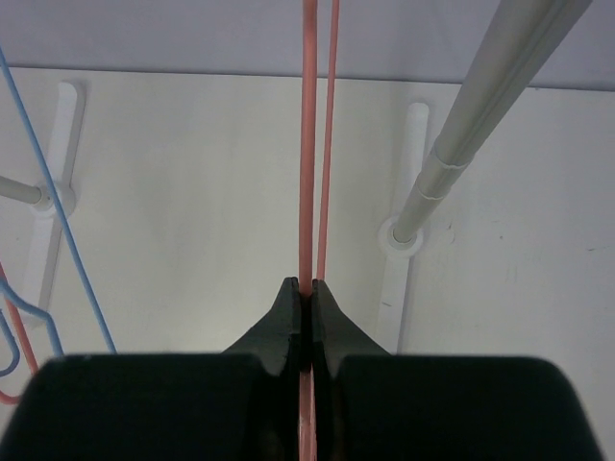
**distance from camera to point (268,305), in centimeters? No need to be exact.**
51 cm.

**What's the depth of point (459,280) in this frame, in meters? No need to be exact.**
0.49 m.

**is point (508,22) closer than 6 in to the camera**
Yes.

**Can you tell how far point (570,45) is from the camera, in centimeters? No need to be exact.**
43 cm.

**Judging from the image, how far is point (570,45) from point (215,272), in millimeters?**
518 mm.

